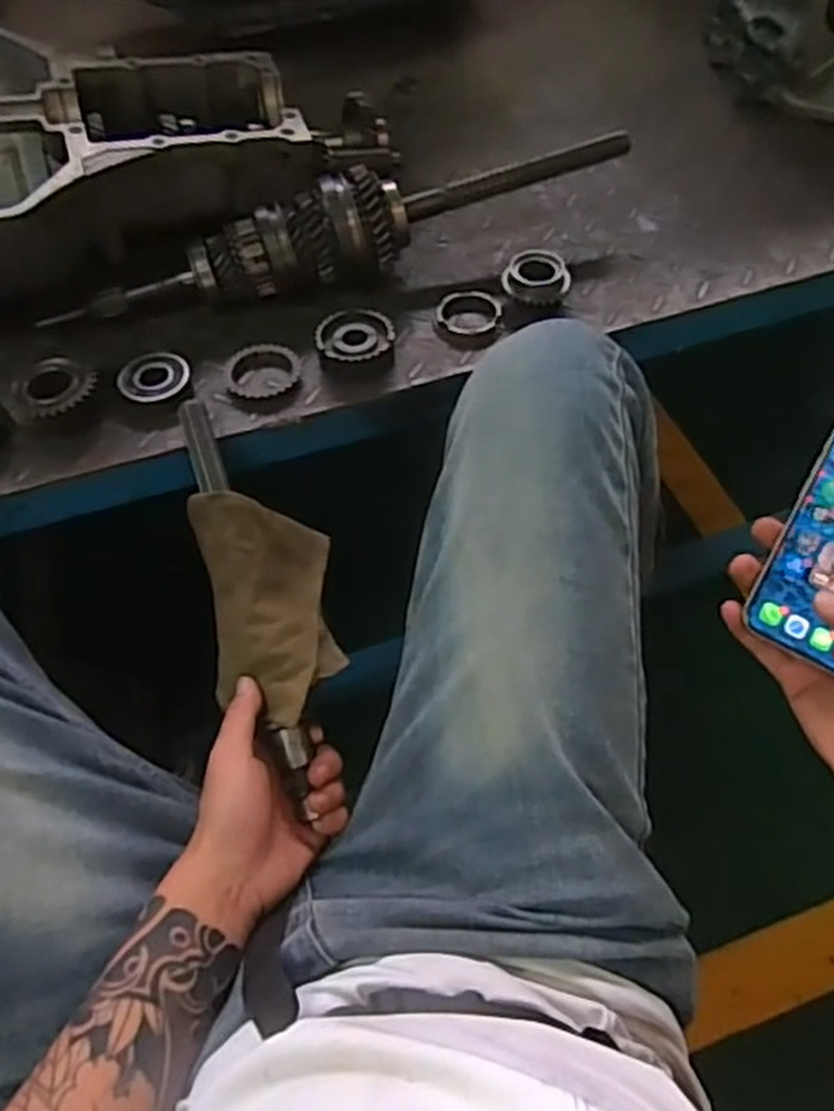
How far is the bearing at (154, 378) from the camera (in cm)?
60.5
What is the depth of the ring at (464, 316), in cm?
63.9
